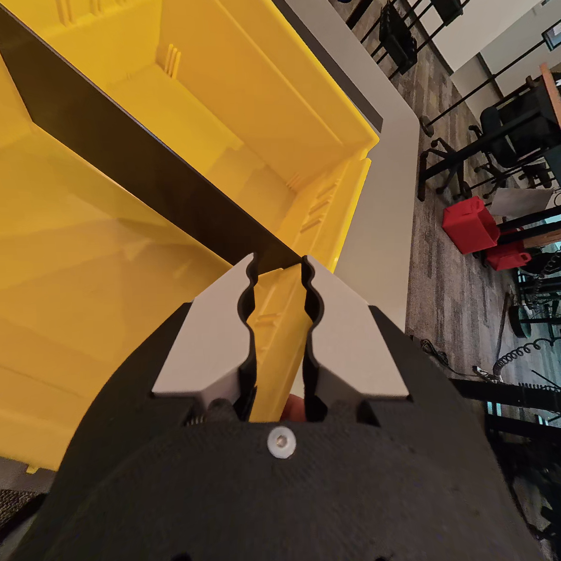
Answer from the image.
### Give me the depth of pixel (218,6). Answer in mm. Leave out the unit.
177

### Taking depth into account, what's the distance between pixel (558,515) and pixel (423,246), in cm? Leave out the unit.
199.5

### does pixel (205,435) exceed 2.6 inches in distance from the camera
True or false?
False

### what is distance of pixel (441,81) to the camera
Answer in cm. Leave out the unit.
332.0

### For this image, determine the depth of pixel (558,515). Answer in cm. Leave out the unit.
156.5

